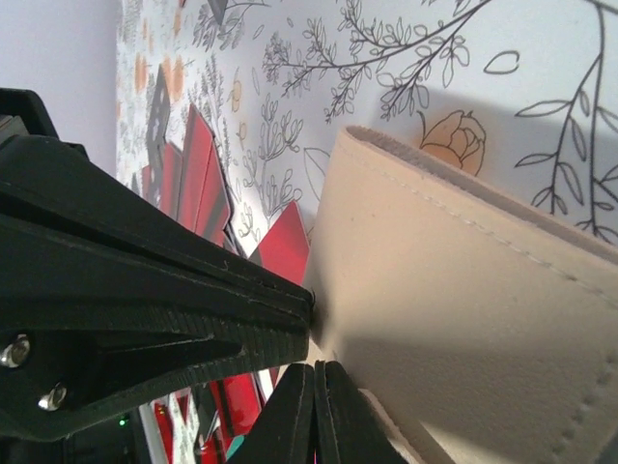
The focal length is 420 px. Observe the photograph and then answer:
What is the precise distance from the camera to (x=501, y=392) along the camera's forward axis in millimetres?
62

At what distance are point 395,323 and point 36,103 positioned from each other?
0.12 metres

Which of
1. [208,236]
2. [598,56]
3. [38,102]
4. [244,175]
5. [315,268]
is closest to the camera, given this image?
[598,56]

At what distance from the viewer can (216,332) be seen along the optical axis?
3.61 inches

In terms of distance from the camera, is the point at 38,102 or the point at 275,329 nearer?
the point at 275,329

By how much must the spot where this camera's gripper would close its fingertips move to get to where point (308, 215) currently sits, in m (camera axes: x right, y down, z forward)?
(-0.003, -0.040, 0.041)

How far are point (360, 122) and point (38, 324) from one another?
3.42 inches

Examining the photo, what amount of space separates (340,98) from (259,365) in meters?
0.08

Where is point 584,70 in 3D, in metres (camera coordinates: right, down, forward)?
(0.042, -0.025, 0.062)

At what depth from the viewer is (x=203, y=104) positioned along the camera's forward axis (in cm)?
23.4

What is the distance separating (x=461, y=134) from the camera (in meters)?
0.08

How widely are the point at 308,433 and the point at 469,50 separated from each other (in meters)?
0.07

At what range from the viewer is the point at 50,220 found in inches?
3.55

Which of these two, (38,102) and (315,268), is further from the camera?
(38,102)

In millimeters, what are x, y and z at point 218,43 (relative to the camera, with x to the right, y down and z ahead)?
(-45, -94, 208)

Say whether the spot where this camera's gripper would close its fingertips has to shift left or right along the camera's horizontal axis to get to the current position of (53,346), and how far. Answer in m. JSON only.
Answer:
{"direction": "left", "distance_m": 0.063}

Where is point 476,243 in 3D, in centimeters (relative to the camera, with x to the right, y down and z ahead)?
(2.6, 0.2, 6.5)

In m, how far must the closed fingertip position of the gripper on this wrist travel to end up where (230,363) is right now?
0.02

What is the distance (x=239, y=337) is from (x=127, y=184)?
499 mm

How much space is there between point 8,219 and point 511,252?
9.4 centimetres

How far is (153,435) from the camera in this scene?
44.6 cm

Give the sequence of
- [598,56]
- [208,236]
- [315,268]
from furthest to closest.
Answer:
1. [208,236]
2. [315,268]
3. [598,56]

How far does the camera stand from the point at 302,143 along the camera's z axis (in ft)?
0.45

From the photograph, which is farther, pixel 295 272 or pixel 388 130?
pixel 295 272

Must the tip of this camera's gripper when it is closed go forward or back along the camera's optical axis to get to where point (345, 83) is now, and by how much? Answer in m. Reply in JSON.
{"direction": "forward", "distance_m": 0.021}

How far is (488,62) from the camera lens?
0.251 ft

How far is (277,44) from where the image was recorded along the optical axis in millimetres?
151
